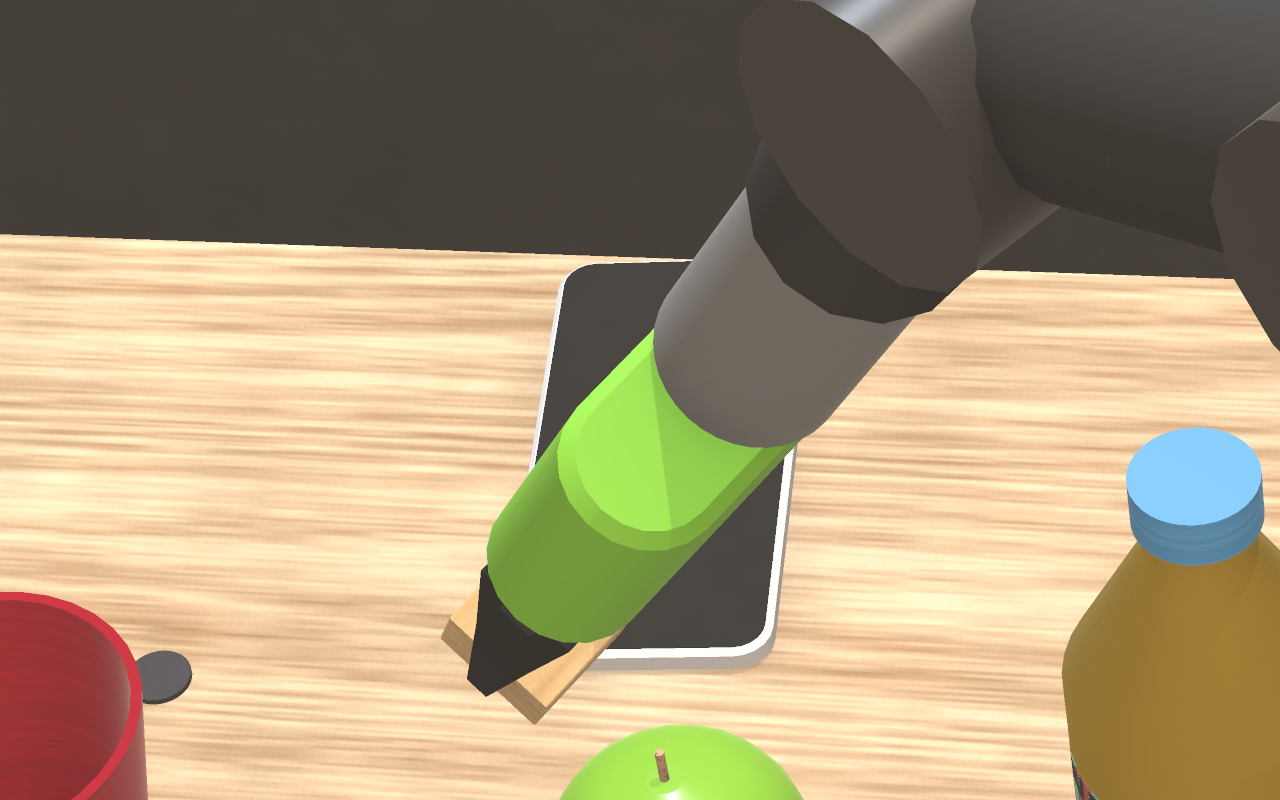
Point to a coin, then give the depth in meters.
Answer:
(163, 676), 1.400 meters

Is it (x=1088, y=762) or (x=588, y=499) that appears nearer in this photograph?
(x=588, y=499)

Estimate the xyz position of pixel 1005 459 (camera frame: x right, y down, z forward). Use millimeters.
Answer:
(103, 17, 1417)

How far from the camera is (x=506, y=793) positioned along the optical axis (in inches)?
53.34

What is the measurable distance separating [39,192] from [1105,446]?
588mm

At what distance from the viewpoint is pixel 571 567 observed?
0.992 m

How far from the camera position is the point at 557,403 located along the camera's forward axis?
1.446 metres

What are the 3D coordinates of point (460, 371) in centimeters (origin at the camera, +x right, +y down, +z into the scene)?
(-5.3, -0.8, 147.3)

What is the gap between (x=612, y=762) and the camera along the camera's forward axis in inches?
50.22

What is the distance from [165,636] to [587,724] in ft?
0.424

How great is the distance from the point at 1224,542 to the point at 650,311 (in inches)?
15.18

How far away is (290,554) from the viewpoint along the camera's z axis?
143.0 cm

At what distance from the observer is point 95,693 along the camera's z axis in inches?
52.27

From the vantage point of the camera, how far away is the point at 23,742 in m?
1.350

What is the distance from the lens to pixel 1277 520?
54.58 inches

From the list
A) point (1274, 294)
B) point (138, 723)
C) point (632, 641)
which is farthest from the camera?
point (632, 641)

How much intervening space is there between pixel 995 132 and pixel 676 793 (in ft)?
1.505

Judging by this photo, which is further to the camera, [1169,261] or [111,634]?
[1169,261]
